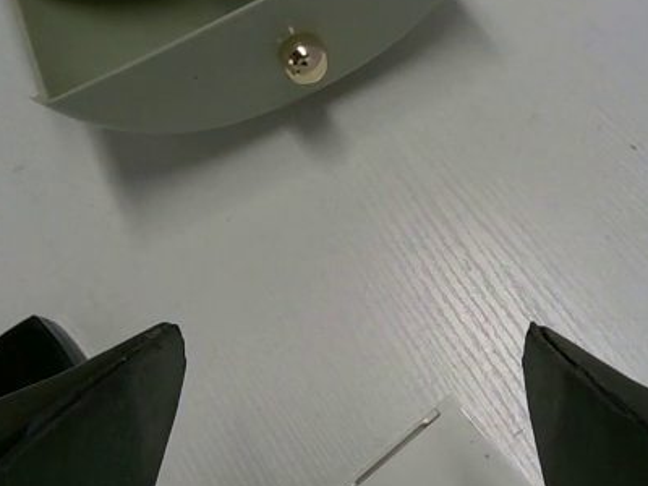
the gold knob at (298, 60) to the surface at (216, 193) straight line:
9.4cm
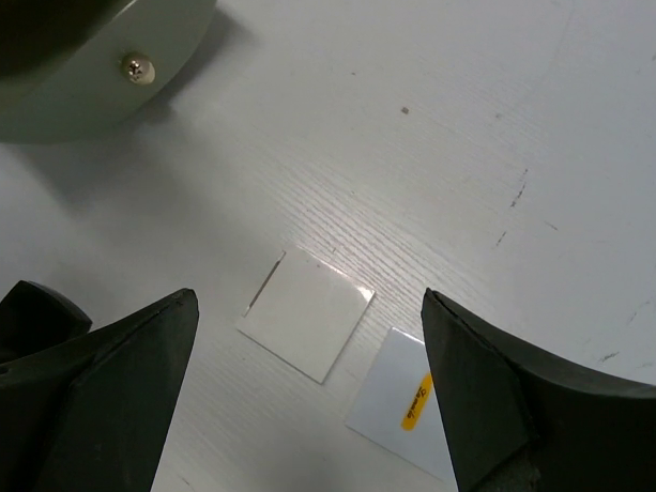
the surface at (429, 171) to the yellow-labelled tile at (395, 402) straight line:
17.4cm
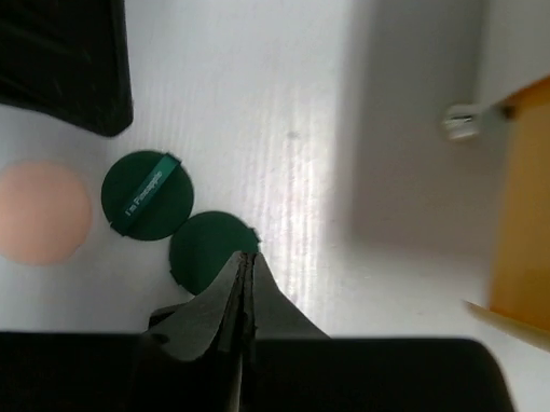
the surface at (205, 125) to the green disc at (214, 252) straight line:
7.5cm
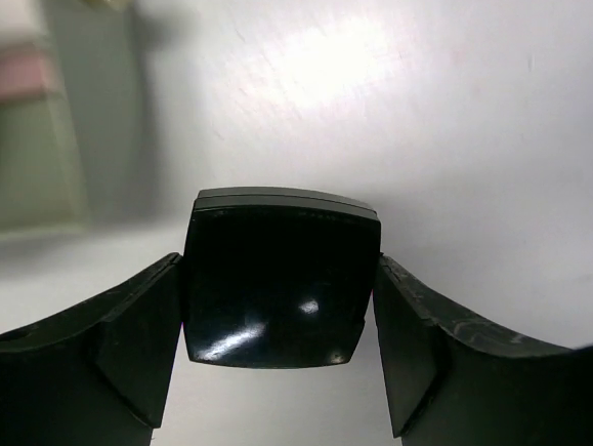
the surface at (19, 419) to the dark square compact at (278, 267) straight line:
8.7cm
